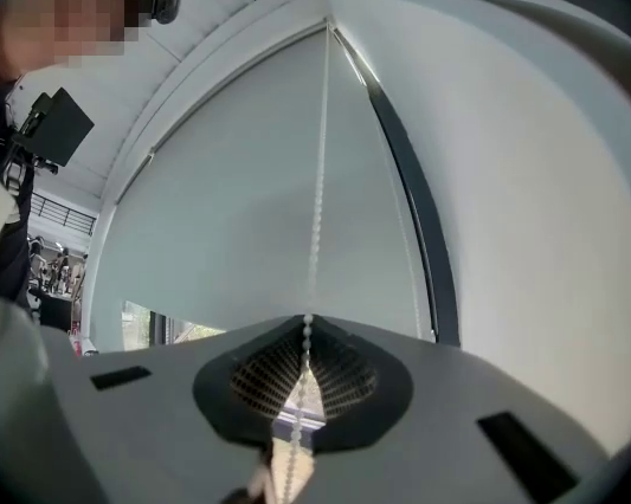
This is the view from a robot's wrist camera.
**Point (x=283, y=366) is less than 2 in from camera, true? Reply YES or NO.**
NO

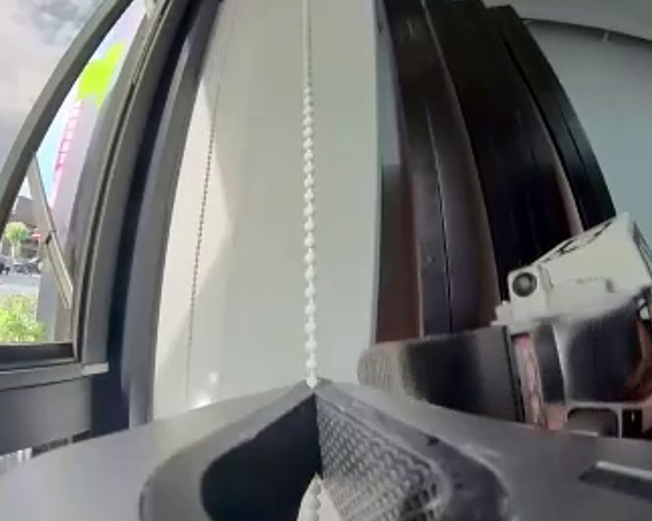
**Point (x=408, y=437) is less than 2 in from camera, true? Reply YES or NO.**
NO

